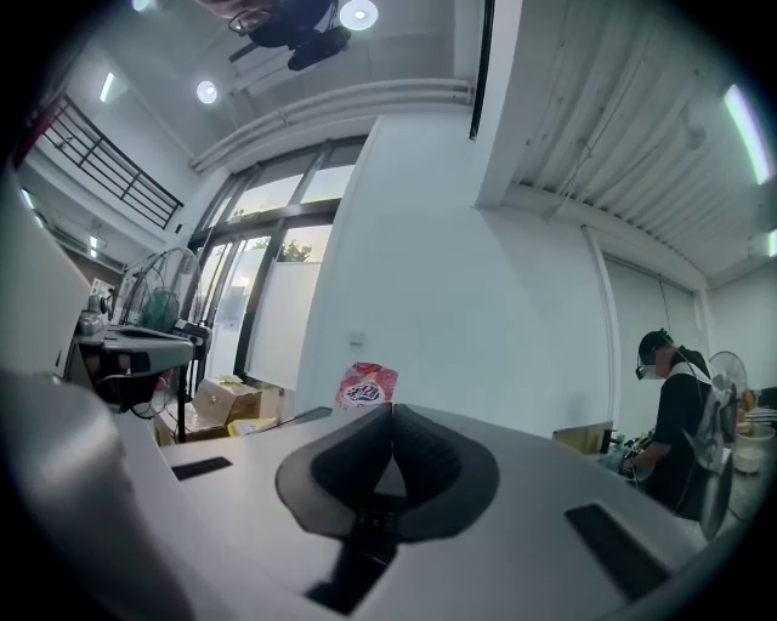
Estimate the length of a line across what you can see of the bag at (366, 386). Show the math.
Real size ≈ 21.5 cm
Endpoints: (339, 386), (395, 386)
Apparent size = 395 - 339 = 56 px
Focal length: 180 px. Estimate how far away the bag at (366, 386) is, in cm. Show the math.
Depth = focal length · real size / apparent size = 180 · 21.5 / 56 = 69.1 cm
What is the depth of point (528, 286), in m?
1.16
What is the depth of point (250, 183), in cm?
261.6
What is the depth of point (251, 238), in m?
2.10
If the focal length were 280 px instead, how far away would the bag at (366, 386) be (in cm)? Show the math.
Depth = focal length · real size / apparent size = 280 · 21.5 / 56 = 107.5 cm
